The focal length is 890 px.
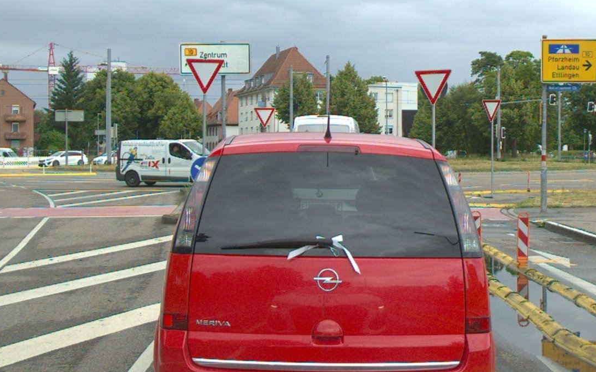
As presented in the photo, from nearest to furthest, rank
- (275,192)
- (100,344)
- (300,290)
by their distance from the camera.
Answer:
(300,290) < (275,192) < (100,344)

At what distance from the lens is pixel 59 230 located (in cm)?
1855

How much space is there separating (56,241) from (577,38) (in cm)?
1439

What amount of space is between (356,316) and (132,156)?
35441 mm

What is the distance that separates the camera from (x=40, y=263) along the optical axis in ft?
42.4

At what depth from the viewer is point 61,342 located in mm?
7222

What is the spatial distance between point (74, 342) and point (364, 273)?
4.03 metres

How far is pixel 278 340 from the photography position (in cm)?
386

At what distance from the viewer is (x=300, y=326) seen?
3892 mm

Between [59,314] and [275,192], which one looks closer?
[275,192]

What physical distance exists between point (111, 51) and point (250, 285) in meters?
66.8

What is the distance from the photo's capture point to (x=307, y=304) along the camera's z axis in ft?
12.9

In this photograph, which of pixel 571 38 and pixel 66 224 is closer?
pixel 66 224

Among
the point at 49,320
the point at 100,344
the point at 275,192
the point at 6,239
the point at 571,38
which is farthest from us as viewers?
the point at 571,38

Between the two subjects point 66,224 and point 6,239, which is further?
point 66,224

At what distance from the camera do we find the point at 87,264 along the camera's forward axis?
1260cm

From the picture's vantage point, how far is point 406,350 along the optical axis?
12.8 feet

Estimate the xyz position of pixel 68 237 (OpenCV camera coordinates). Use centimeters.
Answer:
(-424, 91, 1668)

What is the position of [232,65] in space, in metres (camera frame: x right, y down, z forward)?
(-1.72, -2.99, 23.15)

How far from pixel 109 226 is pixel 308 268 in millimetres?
15642

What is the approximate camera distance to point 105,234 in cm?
1716

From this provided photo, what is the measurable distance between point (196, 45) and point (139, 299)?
14516 mm

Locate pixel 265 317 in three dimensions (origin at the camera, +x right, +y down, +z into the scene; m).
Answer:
(-0.14, 0.55, 3.96)
